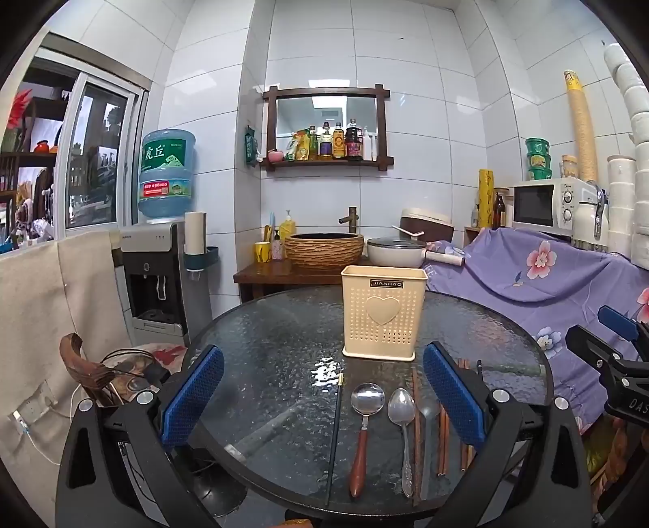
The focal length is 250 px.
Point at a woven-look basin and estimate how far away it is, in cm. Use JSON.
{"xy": [323, 252], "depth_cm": 105.8}
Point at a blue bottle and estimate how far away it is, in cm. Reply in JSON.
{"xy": [166, 174], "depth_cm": 81.3}
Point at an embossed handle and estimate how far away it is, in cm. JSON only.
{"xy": [404, 430], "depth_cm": 25.4}
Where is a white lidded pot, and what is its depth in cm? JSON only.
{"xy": [395, 252], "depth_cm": 102.6}
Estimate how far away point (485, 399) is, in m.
0.07
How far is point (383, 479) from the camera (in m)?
0.19
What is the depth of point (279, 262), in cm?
131.2
